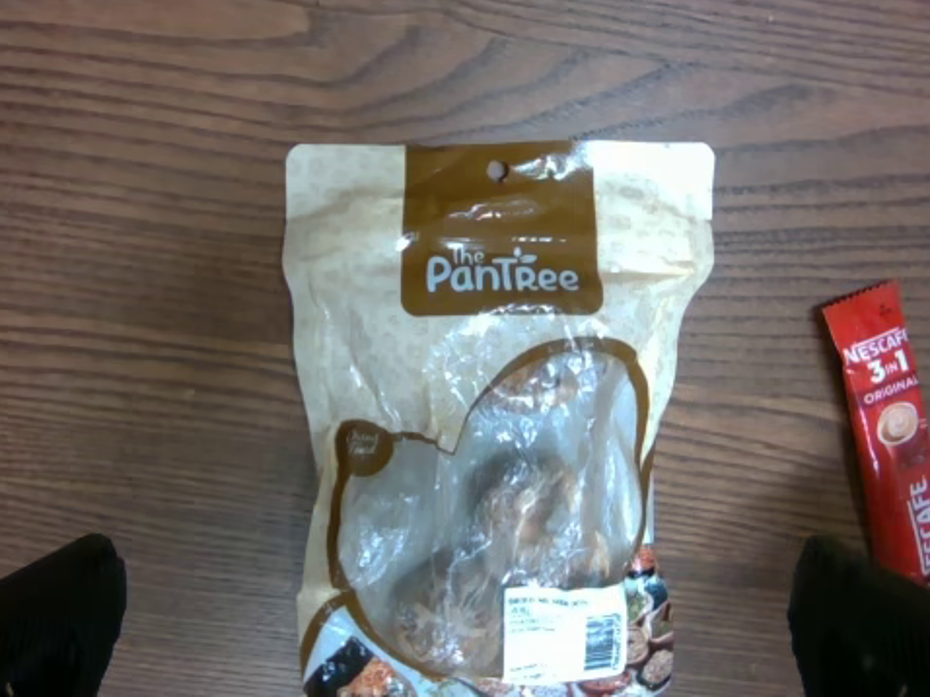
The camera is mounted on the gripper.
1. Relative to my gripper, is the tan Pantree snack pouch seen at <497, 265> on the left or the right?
right
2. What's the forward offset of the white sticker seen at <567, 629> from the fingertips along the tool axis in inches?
3.7
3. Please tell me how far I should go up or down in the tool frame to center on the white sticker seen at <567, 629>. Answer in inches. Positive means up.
-4.9
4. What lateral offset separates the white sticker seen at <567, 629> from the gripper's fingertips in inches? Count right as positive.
1.8
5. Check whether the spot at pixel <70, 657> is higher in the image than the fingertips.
no
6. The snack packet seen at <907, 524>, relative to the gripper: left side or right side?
right
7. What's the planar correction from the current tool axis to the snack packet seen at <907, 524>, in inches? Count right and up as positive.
(7.5, -4.2)
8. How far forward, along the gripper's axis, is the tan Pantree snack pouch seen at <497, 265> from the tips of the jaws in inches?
5.5
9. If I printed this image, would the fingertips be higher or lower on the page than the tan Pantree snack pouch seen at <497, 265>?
lower
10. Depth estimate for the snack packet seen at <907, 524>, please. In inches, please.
10.2
